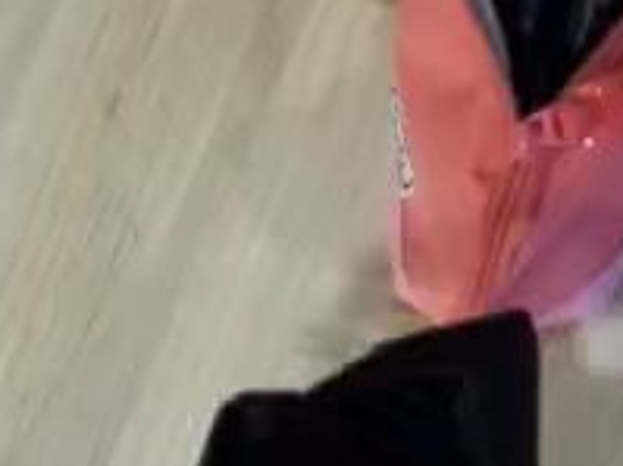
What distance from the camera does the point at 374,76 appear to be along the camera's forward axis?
0.423m

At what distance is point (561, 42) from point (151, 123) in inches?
6.39

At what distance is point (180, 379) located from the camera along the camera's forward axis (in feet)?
1.424

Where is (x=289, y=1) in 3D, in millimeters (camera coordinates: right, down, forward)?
(-7, -86, 435)

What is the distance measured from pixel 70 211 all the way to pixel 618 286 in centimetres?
20.6

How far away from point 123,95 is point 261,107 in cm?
5.3

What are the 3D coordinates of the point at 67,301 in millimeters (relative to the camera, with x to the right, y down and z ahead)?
(-88, 26, 449)

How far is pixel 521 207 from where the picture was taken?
0.324 m

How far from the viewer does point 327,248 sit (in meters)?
0.423

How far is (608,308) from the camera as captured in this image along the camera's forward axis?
39.2 cm

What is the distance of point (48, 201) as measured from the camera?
1.489 feet

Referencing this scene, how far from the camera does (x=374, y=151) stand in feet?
1.381

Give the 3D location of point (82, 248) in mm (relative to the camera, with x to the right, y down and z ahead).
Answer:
(-82, 6, 449)

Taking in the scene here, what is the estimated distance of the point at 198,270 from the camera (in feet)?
1.429

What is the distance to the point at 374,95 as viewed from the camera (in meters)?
0.423

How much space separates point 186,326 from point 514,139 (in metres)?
0.166
